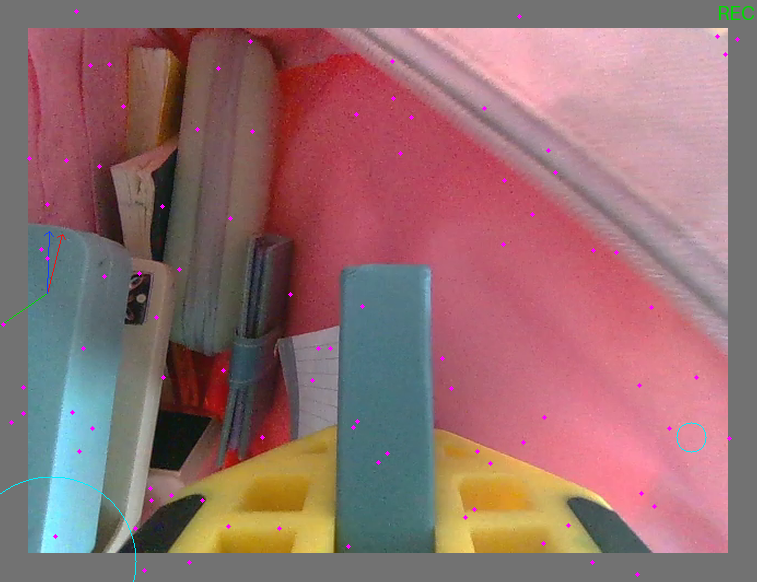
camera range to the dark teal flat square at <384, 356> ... 62 millimetres.
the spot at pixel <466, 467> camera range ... 73 millimetres.
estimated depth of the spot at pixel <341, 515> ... 56 millimetres.
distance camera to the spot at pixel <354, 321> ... 62 millimetres.
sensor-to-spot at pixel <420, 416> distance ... 60 millimetres.
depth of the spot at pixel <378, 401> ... 60 millimetres.
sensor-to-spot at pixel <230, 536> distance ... 58 millimetres.
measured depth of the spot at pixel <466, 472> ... 71 millimetres.
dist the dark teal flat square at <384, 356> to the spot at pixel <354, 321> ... 7 millimetres.
